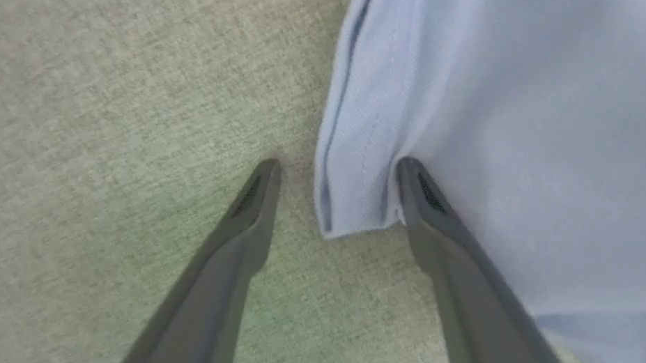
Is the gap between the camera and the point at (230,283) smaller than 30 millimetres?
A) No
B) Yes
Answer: A
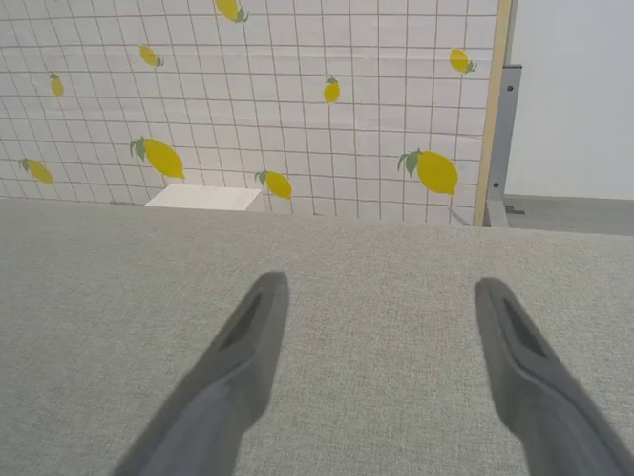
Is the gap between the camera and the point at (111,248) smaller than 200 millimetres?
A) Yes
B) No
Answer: B
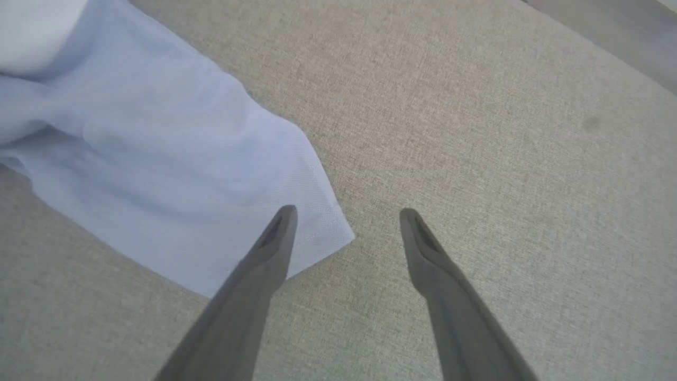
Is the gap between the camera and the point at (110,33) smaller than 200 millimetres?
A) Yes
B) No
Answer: A
